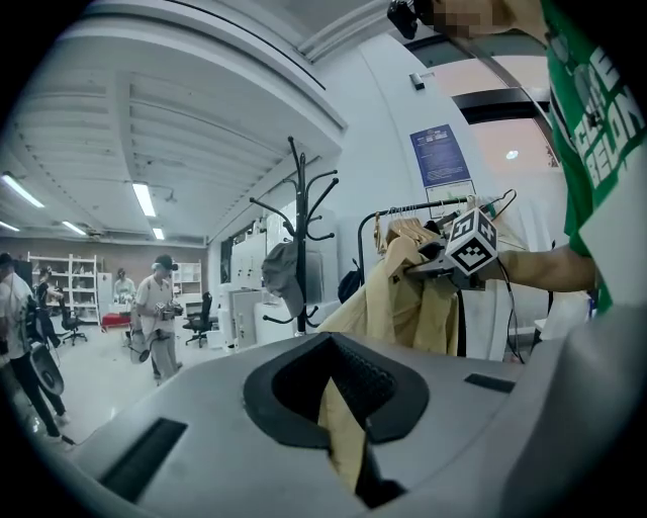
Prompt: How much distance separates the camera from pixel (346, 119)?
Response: 48.0 in

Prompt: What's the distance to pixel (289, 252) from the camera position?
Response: 21.3 in

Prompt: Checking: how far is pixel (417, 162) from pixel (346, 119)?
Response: 36.4 in

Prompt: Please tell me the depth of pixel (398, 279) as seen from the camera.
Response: 12.7 in

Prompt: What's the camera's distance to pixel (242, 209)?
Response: 105.2 in

